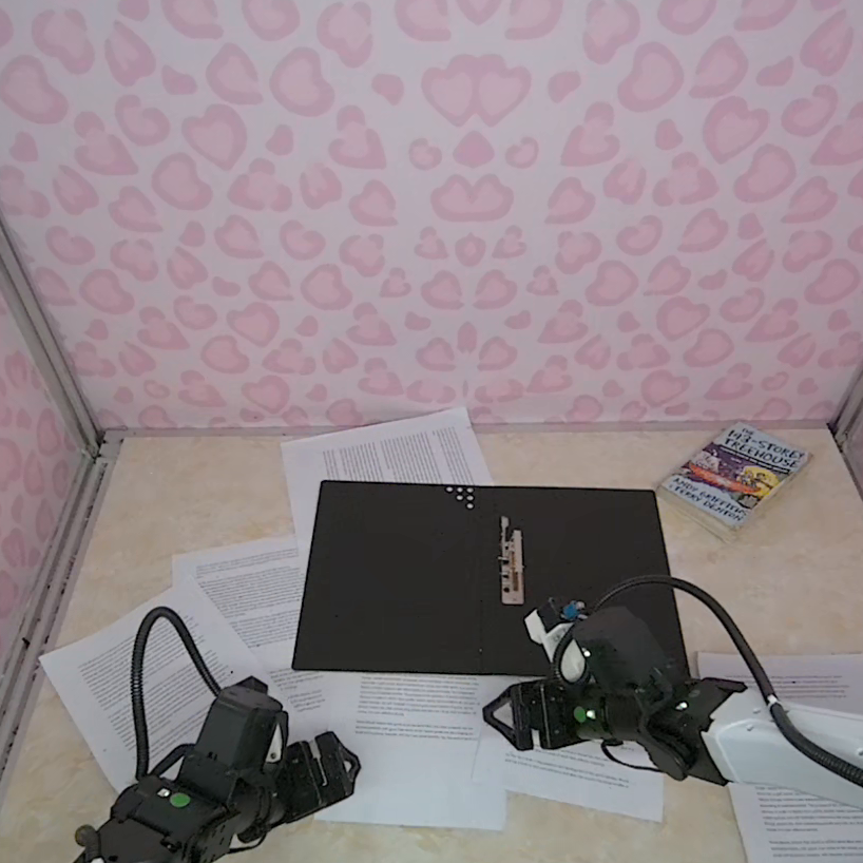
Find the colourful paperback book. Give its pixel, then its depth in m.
(735, 474), 1.147 m
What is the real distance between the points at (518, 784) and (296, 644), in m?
0.320
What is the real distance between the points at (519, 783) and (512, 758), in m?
0.029
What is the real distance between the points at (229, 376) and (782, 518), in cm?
83.3
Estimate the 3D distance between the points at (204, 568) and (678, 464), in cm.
70.5
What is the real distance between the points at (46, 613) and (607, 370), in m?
0.865
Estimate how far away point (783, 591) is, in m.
1.054
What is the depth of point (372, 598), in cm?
103.2
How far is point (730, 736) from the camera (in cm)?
61.5
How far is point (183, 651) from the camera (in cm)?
78.0
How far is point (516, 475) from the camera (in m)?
1.180
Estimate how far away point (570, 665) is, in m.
0.776
